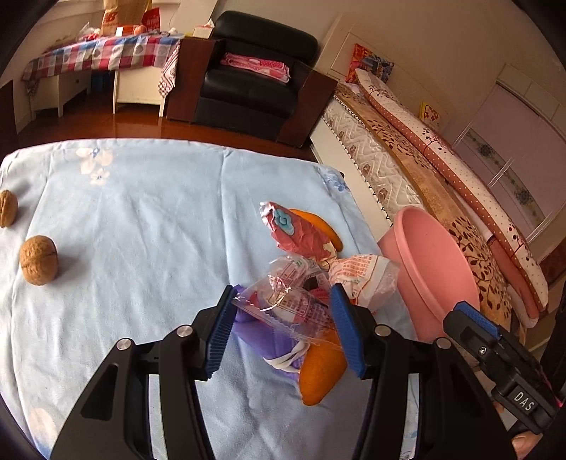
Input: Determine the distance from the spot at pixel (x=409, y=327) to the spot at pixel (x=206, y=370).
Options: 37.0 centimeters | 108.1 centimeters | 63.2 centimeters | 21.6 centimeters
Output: 21.6 centimeters
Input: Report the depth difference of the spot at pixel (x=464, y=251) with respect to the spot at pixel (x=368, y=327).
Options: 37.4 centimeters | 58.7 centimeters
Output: 37.4 centimeters
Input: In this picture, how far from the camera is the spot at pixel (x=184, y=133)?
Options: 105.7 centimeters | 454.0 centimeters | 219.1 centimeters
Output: 105.7 centimeters
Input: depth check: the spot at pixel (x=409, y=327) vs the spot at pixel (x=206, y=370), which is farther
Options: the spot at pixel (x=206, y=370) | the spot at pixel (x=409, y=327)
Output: the spot at pixel (x=409, y=327)
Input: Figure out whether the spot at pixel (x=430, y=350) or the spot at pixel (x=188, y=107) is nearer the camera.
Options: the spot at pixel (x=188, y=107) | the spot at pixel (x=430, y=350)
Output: the spot at pixel (x=430, y=350)
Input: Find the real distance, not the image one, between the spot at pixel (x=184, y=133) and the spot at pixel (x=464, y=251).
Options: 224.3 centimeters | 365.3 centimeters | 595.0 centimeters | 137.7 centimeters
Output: 137.7 centimeters
